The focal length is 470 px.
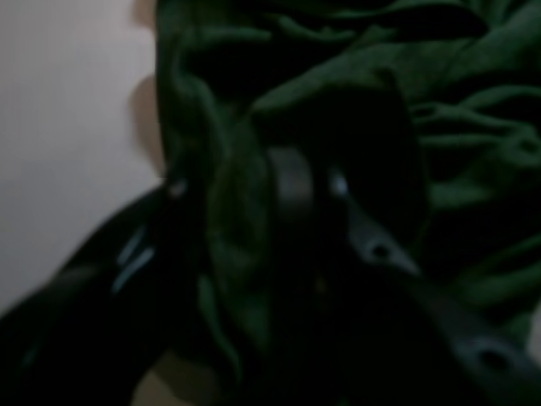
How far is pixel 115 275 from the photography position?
0.252 ft

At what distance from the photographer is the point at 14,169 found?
19.0 centimetres

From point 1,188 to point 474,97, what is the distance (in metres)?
0.183

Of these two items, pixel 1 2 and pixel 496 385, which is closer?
pixel 496 385

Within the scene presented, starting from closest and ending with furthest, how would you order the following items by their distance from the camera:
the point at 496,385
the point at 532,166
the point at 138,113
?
the point at 496,385 → the point at 532,166 → the point at 138,113

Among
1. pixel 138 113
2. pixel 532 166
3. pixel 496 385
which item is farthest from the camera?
pixel 138 113

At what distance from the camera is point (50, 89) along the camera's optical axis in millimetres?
205

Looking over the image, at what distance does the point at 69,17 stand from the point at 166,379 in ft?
0.570

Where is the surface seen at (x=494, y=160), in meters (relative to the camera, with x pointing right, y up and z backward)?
(0.065, 0.012, -0.140)

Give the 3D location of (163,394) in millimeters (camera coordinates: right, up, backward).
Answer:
(-37, -66, -156)

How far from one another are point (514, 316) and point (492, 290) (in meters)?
0.015

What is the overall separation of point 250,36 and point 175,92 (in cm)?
3.7

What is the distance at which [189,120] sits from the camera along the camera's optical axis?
0.568ft

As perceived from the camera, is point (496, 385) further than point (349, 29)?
No

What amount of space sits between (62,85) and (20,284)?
91 mm

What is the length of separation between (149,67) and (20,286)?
109 mm

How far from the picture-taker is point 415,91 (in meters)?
0.157

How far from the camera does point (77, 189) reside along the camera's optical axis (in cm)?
18.7

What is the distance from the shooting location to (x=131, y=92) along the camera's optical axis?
20.5 centimetres

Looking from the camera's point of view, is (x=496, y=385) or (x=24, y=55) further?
(x=24, y=55)

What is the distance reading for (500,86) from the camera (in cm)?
16.2

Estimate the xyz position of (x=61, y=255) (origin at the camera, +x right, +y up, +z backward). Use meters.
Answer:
(-0.081, -0.021, -0.176)

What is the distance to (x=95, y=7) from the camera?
0.223 m
